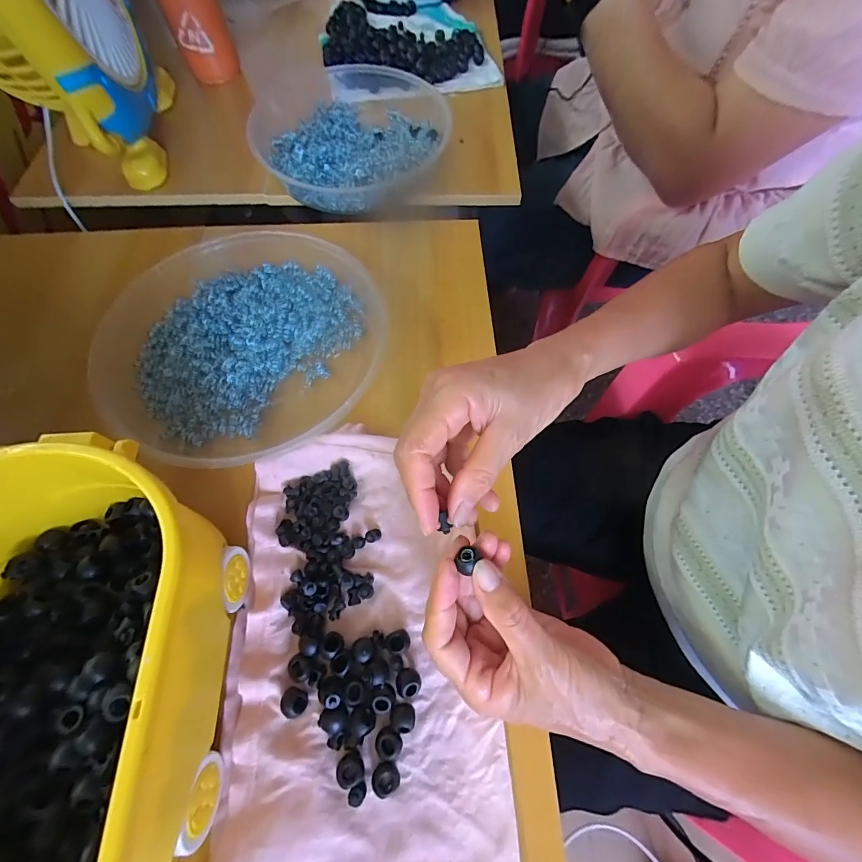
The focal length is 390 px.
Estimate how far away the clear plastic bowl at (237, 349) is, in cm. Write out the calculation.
Opposite edges: (90, 347), (384, 347)
True size ≈ 25.5 cm
Apparent size = 384 - 90 = 294 px
Depth = focal length * true size / apparent size = 390 * 25.5 / 294 = 33.8 cm
